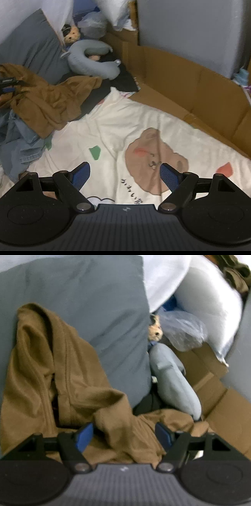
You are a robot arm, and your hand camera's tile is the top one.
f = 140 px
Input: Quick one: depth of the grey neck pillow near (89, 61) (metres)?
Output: 0.586m.
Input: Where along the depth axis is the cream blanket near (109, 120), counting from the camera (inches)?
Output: 22.6in.
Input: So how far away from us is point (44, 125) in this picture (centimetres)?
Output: 47.9cm.
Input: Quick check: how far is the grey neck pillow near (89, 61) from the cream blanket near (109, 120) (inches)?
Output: 11.2in.
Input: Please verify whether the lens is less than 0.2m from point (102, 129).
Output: No.
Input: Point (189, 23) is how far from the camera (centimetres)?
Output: 38.4cm.
